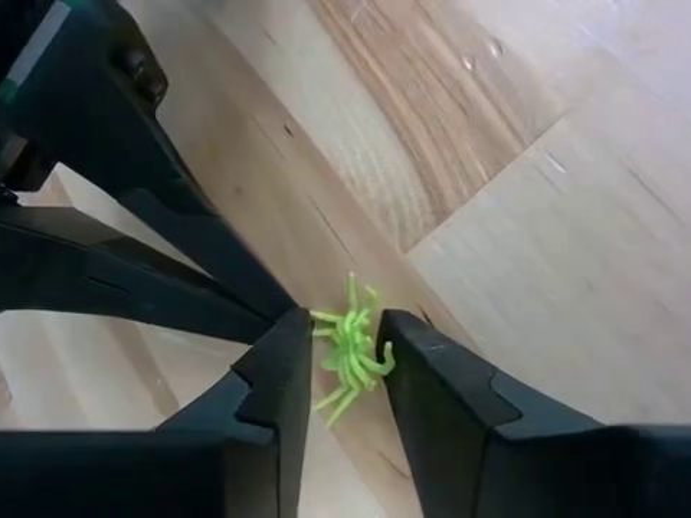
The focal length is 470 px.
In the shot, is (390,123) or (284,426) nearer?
(284,426)

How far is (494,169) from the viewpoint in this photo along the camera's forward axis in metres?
0.094

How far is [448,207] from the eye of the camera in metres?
0.099

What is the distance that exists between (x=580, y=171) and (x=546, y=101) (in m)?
0.015

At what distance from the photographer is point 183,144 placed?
0.134 meters

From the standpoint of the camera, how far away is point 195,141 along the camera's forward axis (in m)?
0.132

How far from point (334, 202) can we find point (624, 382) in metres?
0.067

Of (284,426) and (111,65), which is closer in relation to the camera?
(284,426)

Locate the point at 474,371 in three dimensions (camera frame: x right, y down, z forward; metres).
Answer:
(0.021, 0.018, 0.077)

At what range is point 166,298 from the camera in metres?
0.099

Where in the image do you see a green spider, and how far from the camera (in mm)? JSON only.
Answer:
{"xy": [350, 359], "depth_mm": 108}

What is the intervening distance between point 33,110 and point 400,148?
0.071 metres

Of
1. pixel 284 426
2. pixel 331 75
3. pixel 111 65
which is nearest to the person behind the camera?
pixel 284 426

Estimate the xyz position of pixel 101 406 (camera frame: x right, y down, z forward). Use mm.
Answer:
(-85, 51, 157)

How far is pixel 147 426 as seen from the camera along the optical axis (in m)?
0.146

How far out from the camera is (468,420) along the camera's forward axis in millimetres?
67

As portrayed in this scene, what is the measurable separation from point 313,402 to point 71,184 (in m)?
0.118

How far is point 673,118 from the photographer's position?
8.1 cm
